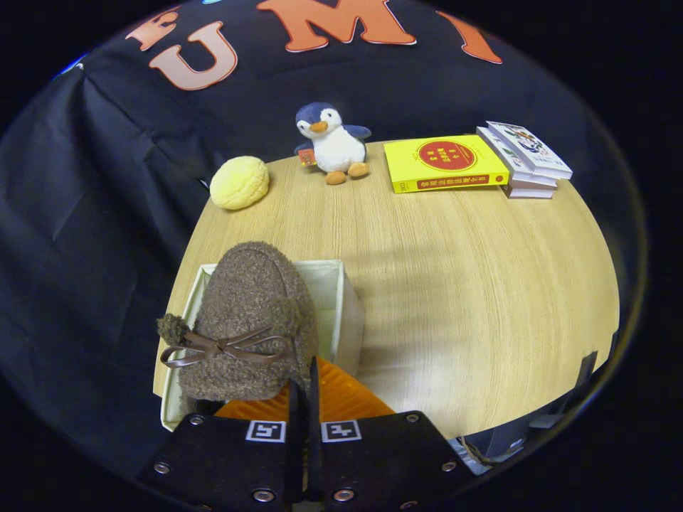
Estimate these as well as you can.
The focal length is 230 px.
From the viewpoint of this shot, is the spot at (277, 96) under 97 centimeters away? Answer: Yep
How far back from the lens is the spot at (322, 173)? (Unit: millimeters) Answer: 553 millimeters
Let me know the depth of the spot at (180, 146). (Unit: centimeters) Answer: 66.2 centimeters
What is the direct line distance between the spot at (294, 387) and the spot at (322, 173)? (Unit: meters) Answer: 0.552 meters
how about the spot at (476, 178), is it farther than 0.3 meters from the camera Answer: Yep
